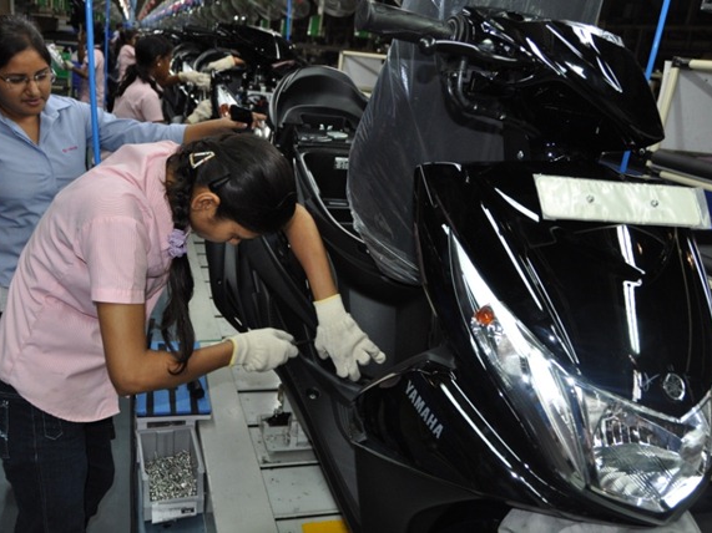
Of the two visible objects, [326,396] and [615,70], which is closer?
[615,70]

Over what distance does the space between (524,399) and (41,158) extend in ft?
5.02

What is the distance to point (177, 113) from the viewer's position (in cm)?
572

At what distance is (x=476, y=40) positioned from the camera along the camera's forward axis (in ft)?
4.14

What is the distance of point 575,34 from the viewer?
1.25m

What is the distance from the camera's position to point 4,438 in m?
1.44

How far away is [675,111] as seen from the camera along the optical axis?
2.38 metres

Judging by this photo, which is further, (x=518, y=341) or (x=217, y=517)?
(x=217, y=517)

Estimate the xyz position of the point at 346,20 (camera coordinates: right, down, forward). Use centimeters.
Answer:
(-16, -385, 989)

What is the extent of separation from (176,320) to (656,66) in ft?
23.4

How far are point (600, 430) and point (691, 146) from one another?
187cm

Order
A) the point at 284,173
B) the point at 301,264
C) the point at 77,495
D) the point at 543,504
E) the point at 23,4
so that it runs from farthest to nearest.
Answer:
the point at 23,4 > the point at 301,264 > the point at 77,495 > the point at 284,173 > the point at 543,504

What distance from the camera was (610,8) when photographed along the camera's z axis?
26.1 feet

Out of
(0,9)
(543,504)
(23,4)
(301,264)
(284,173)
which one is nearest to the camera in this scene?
(543,504)

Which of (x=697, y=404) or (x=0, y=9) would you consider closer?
(x=697, y=404)

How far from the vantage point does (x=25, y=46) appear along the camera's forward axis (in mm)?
1665

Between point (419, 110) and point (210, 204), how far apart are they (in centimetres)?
69

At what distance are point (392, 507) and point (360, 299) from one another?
68cm

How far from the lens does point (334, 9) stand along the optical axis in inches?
195

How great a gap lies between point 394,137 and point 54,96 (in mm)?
1141

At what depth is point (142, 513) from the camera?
2.03 m

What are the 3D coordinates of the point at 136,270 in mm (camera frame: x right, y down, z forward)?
(-391, 8, 1121)

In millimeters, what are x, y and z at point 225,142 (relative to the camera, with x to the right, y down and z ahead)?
(-249, -236, 1200)
